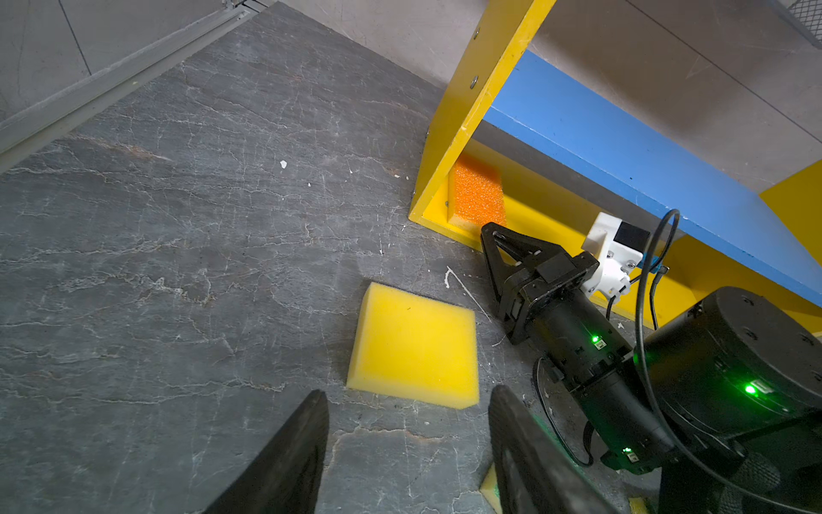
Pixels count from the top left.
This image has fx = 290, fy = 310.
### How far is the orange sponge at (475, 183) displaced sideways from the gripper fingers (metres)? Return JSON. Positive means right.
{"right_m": 0.086}

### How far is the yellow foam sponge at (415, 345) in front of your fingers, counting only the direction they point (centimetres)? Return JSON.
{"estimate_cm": 10.4}

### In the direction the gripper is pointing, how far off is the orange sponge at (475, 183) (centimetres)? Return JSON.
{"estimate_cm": 29.2}

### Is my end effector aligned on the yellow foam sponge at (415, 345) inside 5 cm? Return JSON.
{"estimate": false}

